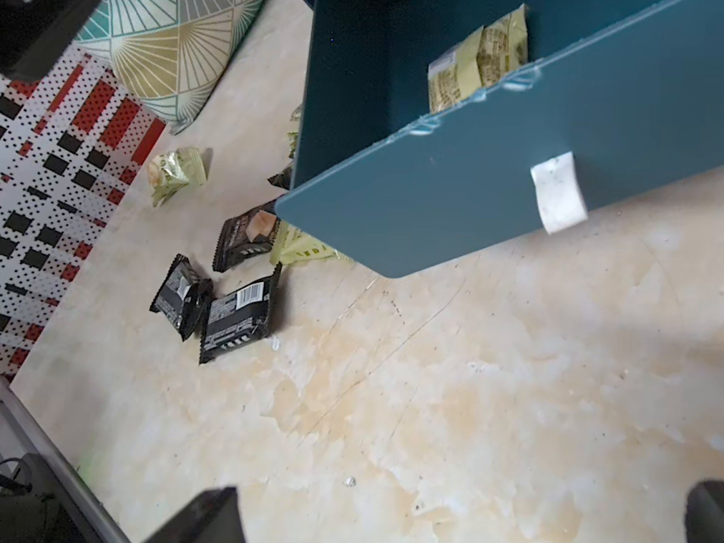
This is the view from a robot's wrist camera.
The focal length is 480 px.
- range to the spot at (294, 255): 386 millimetres
- Euclidean distance the spot at (333, 426) to the spot at (535, 403): 132 millimetres
- 3D distance between the spot at (78, 361) and the spot at (28, 210): 246 millimetres
